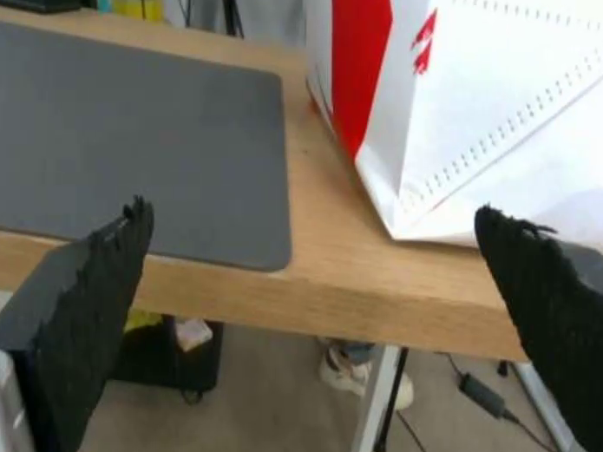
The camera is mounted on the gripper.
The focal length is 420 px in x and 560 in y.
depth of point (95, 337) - 9.3 cm
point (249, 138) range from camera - 32.3 cm
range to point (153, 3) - 105.1 cm
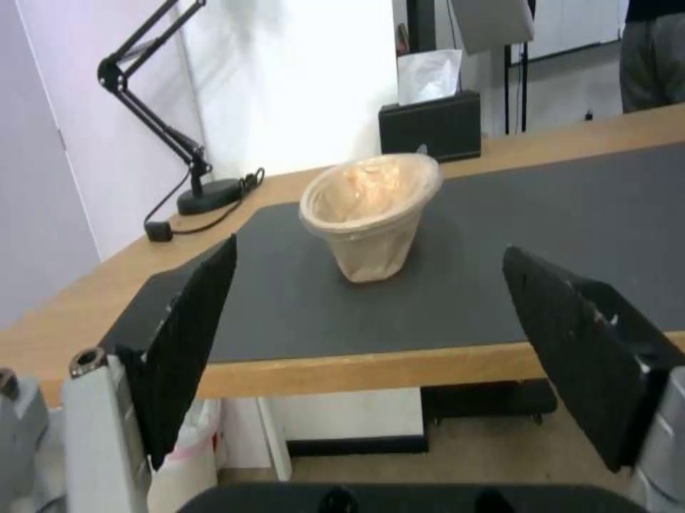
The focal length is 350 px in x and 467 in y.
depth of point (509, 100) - 258.2 cm
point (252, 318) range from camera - 35.5 cm
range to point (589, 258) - 32.5 cm
